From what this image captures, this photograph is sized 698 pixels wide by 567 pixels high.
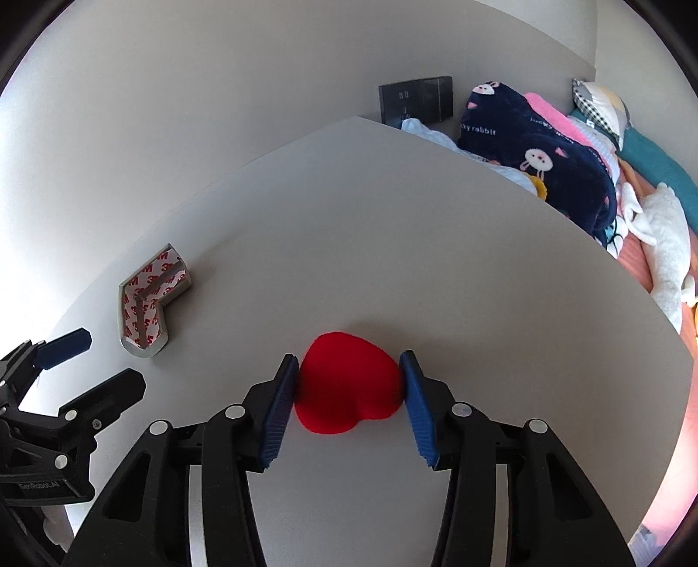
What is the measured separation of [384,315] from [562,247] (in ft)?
0.477

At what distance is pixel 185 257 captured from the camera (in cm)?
19.3

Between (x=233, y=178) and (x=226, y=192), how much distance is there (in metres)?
0.027

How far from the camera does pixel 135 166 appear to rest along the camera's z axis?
0.602ft

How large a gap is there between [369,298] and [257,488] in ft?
0.387

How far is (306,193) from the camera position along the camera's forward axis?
0.213m

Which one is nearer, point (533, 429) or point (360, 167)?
point (533, 429)

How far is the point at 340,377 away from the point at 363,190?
15.5 centimetres

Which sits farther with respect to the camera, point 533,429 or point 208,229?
point 208,229

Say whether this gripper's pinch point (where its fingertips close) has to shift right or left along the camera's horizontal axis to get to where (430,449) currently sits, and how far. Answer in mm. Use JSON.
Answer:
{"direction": "right", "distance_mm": 24}

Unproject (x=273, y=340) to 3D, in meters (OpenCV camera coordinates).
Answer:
(-0.041, 0.026, 0.142)

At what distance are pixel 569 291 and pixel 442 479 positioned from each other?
0.138m

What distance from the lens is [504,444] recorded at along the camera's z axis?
0.206 ft

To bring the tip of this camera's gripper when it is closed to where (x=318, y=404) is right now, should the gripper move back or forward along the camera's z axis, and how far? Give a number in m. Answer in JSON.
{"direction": "back", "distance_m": 0.027}

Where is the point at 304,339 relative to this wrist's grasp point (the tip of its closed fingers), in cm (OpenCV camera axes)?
(-2.5, -1.2, 1.1)

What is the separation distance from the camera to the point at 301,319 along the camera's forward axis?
147 millimetres

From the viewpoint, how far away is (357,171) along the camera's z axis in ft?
0.727

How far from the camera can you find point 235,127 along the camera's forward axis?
0.758 feet

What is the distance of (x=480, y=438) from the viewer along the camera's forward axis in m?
0.061

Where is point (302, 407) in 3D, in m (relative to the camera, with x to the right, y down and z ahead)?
(-0.019, 0.048, 0.105)

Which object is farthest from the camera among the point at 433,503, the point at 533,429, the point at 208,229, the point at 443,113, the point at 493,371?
the point at 443,113

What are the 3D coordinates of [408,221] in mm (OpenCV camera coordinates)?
(42, -50, 178)

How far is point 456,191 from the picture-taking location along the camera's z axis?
0.632 ft

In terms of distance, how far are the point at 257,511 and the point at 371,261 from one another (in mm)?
154

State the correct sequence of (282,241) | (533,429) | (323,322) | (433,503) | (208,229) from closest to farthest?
1. (533,429)
2. (433,503)
3. (323,322)
4. (282,241)
5. (208,229)

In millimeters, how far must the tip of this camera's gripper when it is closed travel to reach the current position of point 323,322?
29

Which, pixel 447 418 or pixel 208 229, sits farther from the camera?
pixel 208 229
